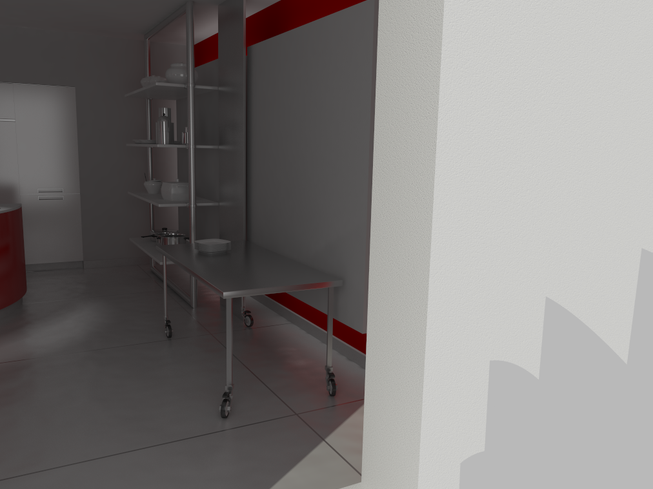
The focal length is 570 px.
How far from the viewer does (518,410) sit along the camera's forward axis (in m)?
1.84

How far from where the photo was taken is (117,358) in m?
3.85

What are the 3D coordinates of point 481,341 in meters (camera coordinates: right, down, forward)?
(0.46, 0.29, 1.71)

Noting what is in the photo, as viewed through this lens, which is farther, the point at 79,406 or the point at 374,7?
the point at 79,406

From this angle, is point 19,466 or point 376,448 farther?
point 19,466

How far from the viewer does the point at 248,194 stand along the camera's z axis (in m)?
4.65

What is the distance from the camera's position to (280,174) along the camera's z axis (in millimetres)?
4077

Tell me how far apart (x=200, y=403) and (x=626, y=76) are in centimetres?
259

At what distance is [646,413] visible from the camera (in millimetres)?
2206

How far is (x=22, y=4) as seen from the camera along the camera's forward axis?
16.3ft

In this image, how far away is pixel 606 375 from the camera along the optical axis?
6.70 feet

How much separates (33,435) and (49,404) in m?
0.35

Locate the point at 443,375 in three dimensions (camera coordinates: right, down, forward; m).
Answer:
(0.34, 0.38, 1.66)

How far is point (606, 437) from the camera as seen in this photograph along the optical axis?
2.10 m

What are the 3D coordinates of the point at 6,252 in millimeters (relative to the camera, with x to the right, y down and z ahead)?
(-2593, 68, 4640)

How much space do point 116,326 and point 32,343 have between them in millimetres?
618

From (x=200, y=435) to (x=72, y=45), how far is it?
5.03 meters

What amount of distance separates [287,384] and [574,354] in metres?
1.96

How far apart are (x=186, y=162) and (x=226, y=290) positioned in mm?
3573

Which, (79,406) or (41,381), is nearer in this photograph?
(79,406)

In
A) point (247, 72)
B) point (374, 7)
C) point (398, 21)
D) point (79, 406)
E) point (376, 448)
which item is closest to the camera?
point (398, 21)

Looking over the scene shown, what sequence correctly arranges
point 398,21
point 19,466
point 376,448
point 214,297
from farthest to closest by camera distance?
point 214,297, point 19,466, point 376,448, point 398,21

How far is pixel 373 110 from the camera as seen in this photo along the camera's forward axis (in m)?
3.03
